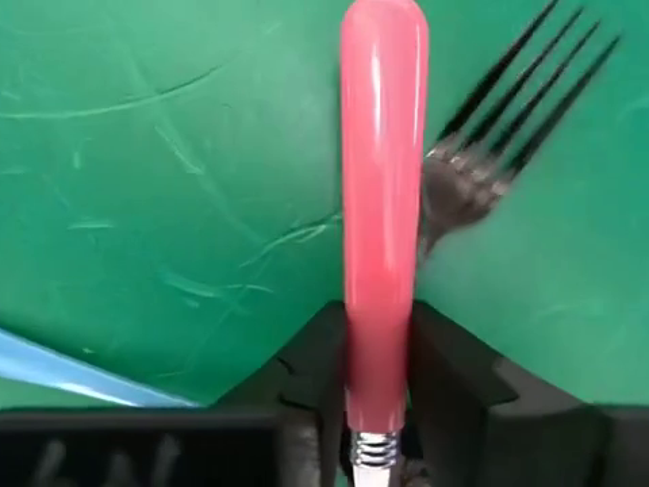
> Depth reading at the surface at (62, 25)?
Around 0.117 m
> What depth would a depth sensor at the camera report for the light blue handle near (15, 355)?
Around 0.118 m
> Is distance camera to the surface at (256, 330) smaller than 0.2 m?
Yes
> What's the depth to the surface at (461, 352)?
Around 0.076 m
> What distance separates the surface at (334, 236) from the light blue handle near (15, 355)?
Around 0.092 m
> At what distance from the camera does the surface at (287, 307) appear?
Around 0.119 m
